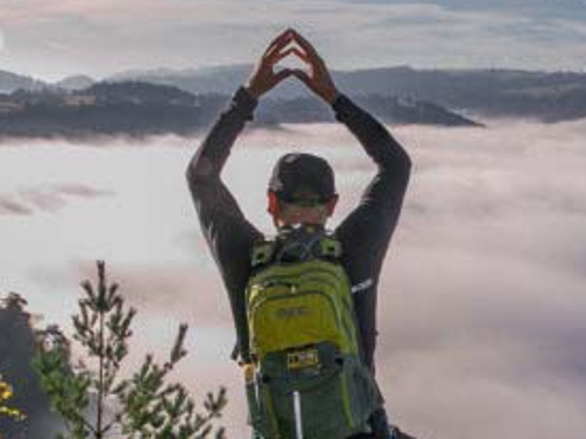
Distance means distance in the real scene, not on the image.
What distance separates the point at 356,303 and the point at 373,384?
0.42 m

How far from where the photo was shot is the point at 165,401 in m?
15.8

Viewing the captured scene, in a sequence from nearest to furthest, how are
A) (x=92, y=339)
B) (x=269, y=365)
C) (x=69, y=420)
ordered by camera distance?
(x=269, y=365) < (x=69, y=420) < (x=92, y=339)

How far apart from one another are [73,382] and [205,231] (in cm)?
821

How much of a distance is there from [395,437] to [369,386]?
49 centimetres

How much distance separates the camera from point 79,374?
502 inches

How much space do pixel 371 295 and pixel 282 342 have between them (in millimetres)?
564

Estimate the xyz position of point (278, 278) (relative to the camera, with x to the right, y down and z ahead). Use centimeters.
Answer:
(-6, 28, 414)

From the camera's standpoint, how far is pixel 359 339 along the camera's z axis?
4275mm

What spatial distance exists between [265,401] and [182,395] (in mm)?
12965

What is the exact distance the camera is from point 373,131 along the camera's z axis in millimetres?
4765

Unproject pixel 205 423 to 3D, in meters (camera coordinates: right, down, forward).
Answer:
(-1.71, 4.12, 17.53)

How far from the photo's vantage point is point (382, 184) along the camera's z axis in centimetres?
460

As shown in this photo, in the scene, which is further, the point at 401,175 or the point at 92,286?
the point at 92,286

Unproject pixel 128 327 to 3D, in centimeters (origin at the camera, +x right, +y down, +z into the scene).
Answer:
(-284, 195, 1588)

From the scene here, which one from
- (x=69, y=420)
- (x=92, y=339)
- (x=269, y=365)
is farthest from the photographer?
(x=92, y=339)

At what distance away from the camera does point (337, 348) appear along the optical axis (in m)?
4.09

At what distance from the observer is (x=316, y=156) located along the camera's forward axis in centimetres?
458

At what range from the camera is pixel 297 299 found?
13.4 feet

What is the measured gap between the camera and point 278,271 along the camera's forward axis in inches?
164

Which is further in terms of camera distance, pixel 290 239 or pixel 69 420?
pixel 69 420

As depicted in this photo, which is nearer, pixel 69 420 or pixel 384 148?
pixel 384 148

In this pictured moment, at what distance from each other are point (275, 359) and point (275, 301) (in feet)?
0.93
